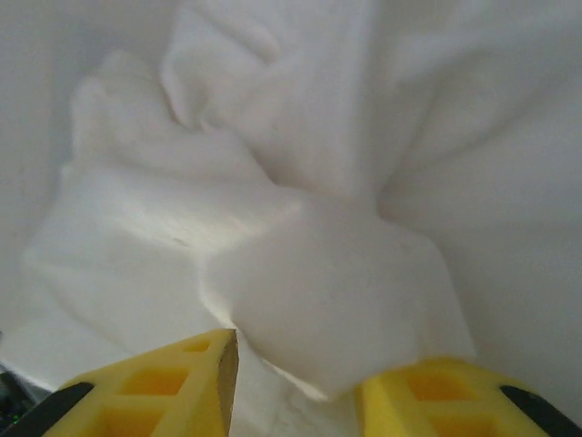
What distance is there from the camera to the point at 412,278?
8.3 centimetres

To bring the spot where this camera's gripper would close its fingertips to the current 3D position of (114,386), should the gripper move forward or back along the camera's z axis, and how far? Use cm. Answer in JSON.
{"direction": "back", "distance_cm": 3.0}

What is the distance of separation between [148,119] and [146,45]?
10.9 cm

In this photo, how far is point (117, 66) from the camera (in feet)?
0.55

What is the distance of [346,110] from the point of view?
0.10 metres

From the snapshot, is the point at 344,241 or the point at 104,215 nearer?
the point at 344,241

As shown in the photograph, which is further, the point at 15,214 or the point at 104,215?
the point at 15,214

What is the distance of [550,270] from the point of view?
0.370 ft

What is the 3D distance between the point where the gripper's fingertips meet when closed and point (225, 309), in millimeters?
21

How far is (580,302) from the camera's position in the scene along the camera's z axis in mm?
109

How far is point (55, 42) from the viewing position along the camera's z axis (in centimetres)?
31.4

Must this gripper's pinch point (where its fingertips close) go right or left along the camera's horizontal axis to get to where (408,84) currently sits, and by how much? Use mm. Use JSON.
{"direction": "right", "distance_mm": 32}

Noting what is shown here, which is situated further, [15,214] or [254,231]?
[15,214]

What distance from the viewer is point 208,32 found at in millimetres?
151

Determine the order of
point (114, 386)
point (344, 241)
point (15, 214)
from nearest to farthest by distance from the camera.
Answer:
1. point (114, 386)
2. point (344, 241)
3. point (15, 214)

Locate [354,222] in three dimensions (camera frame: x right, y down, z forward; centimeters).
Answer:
(1.6, 0.1, 9.0)

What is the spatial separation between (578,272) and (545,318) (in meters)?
0.02

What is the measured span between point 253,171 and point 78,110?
0.11 meters

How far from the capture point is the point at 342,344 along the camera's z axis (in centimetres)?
8.1

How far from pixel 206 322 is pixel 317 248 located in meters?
0.05

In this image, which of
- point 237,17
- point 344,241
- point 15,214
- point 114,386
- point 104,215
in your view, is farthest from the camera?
point 15,214

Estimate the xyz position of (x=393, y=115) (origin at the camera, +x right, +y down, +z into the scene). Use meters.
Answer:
(0.030, -0.029, 0.102)

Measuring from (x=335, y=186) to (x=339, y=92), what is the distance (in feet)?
0.09

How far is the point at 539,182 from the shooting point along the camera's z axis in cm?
10.7

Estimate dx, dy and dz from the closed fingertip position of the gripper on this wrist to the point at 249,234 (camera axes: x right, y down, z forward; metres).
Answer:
(-0.012, -0.029, 0.002)

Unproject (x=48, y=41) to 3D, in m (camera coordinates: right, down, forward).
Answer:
(-0.219, -0.161, 0.321)

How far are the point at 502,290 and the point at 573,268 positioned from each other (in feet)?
0.07
